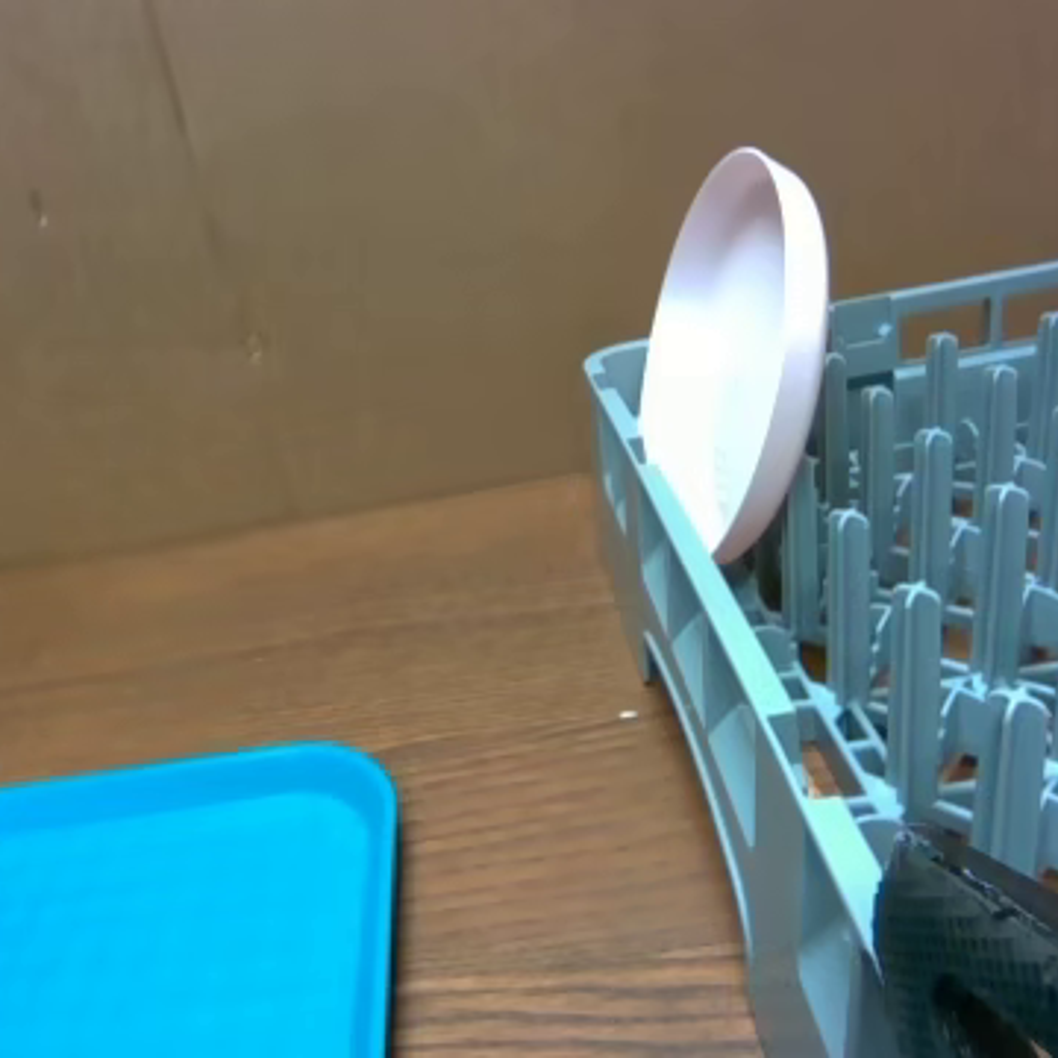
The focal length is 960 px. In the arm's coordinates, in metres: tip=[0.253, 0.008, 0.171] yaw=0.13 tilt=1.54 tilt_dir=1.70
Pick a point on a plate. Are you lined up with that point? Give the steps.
Plate: at (736, 336)
Going straight down, the gripper lands: below the picture
Gap right in the picture ~ 0.133 m
Gap up in the picture ~ 0.365 m
Picture right, in the arm's axes = (cos(yaw), sin(yaw)) = (cos(0.13), sin(0.13)) = (0.992, 0.130)
Picture up, in the arm's axes = (-sin(yaw), cos(yaw)) = (-0.130, 0.992)
Move = gap right * picture right + gap up * picture up = 0.133 * (0.992, 0.130) + 0.365 * (-0.130, 0.992) = (0.084, 0.379) m
New position = tip + move = (0.253, 0.008) + (0.084, 0.379) = (0.337, 0.387) m
Distance to move = sqrt(0.084**2 + 0.379**2) = 0.388 m
Lined up (within 0.02 m)? 0.388 >= 0.02, so no
